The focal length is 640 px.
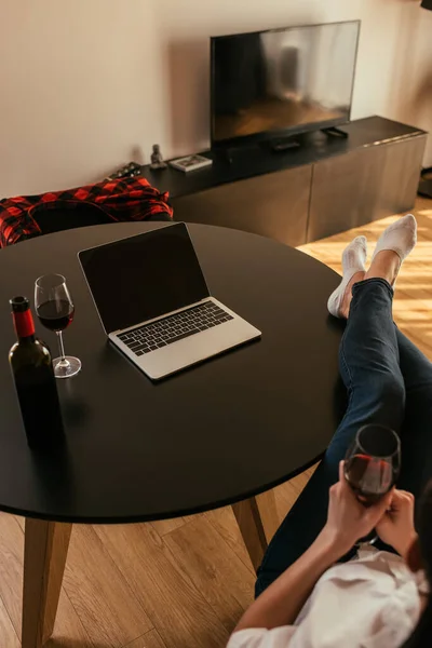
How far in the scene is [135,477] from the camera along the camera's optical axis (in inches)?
42.3

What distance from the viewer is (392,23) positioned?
142 inches

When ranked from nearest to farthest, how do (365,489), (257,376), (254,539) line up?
(365,489), (257,376), (254,539)

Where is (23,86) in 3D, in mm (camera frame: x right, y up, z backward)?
(-795, 978, -2646)

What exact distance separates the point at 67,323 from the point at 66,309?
0.03 meters

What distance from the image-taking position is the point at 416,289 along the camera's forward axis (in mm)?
3045

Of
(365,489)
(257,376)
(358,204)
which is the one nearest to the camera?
(365,489)

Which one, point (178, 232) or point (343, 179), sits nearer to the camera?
point (178, 232)

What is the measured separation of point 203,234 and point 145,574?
0.95 meters

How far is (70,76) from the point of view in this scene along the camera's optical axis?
9.01 ft

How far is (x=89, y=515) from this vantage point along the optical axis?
39.8 inches

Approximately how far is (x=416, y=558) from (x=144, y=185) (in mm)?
1926

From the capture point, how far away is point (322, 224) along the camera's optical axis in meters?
3.46

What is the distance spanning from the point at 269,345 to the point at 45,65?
6.18 ft

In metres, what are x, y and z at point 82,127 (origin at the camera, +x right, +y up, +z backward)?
(-0.60, 0.88, -2.88)

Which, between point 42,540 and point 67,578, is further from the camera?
point 67,578

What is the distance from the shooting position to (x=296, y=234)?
339cm

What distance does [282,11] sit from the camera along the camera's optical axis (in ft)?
10.6

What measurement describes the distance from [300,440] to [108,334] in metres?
0.49

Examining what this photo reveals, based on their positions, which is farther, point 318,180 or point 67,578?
point 318,180

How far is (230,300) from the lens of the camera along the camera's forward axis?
1525 mm

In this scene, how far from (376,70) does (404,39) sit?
9.5 inches

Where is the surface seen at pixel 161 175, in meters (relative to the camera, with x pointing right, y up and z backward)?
(-0.26, 0.71, -3.05)
